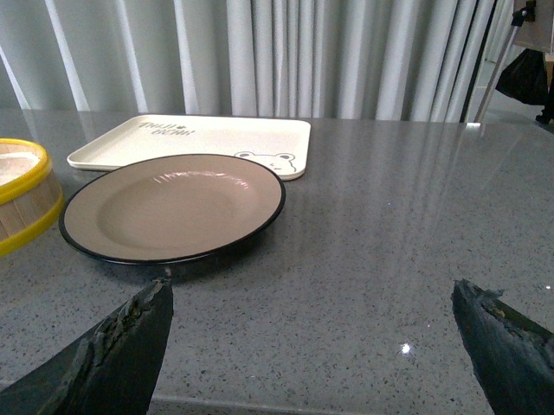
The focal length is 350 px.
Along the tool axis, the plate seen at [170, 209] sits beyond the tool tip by 26 cm.
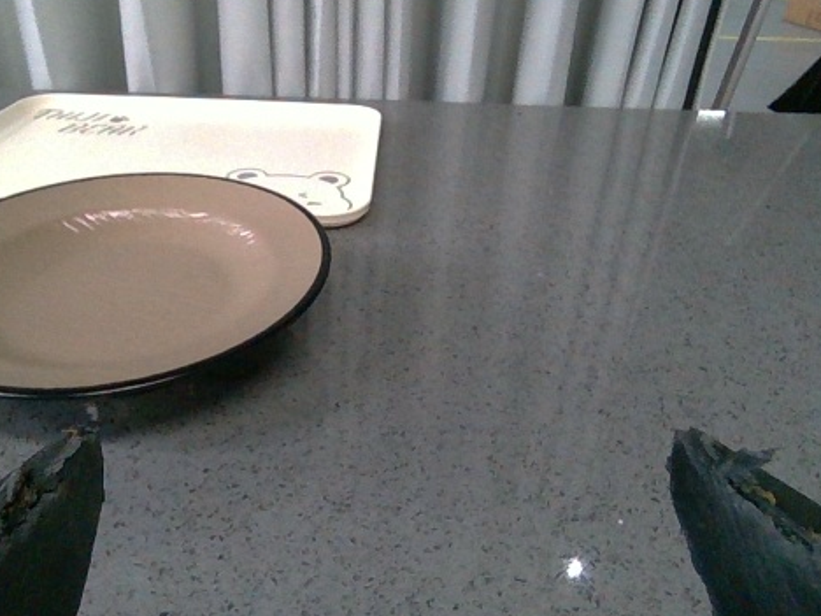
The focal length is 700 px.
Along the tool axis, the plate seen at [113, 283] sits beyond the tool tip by 27 cm.
